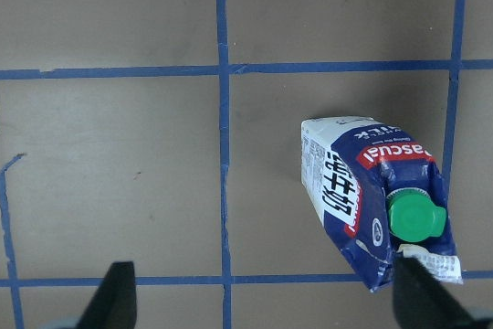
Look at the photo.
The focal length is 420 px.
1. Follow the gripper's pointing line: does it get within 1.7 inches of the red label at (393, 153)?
Nope
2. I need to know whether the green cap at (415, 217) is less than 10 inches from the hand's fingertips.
Yep
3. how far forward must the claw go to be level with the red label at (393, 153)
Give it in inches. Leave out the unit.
5
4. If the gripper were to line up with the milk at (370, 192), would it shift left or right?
right
